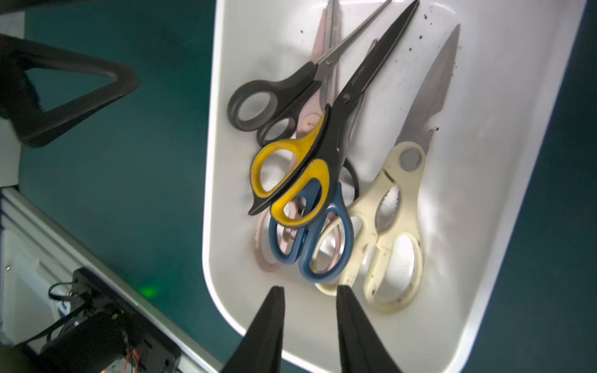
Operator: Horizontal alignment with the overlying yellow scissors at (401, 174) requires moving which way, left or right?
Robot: Right.
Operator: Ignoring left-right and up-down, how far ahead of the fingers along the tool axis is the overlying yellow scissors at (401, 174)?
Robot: Approx. 7 centimeters.
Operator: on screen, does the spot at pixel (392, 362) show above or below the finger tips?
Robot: Below.
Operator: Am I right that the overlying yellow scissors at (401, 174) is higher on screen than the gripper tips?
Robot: Yes.
